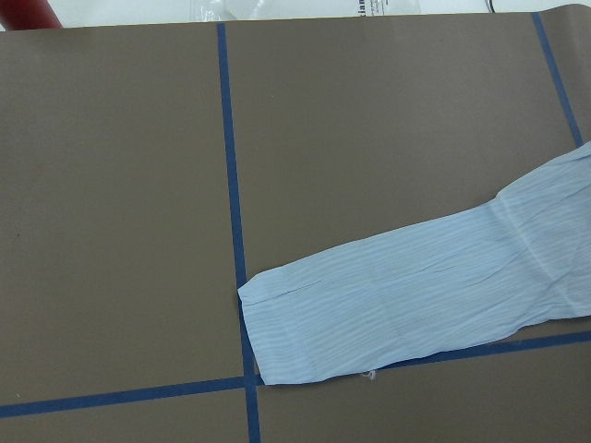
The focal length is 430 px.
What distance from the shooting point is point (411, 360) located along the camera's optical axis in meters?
0.409

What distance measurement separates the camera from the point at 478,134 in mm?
487

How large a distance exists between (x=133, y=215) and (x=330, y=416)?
0.269 meters

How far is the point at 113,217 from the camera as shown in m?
0.425

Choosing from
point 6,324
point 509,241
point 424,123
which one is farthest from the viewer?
point 424,123

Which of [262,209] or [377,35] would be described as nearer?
[262,209]

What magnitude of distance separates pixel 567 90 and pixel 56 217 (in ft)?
1.935

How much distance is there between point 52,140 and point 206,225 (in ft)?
0.606

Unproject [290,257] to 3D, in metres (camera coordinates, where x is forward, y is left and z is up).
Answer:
(0.428, 0.005, -0.034)

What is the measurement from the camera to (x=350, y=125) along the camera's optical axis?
18.75 inches

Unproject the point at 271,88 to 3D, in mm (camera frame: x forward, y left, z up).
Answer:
(482, 28, 153)

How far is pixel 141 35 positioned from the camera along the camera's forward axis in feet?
1.602

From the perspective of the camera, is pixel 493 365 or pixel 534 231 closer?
pixel 493 365

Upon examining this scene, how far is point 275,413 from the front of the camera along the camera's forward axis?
15.19 inches

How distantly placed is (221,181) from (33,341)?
22.7 cm

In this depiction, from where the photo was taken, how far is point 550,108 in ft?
1.659

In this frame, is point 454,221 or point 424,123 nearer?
point 454,221

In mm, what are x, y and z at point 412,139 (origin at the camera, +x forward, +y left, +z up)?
(478, -129, 94)

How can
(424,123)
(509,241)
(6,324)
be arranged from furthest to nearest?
(424,123) → (509,241) → (6,324)

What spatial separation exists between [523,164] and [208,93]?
1.180ft

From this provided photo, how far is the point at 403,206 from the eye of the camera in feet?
1.489

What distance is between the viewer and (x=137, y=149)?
448 millimetres

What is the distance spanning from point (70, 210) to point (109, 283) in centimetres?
8.5
